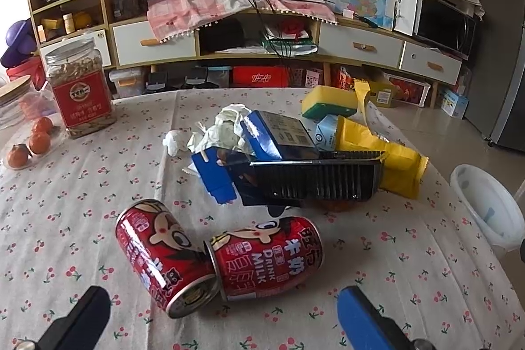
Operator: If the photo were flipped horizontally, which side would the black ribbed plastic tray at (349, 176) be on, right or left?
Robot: left
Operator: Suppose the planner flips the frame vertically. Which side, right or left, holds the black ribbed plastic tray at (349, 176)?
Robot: right
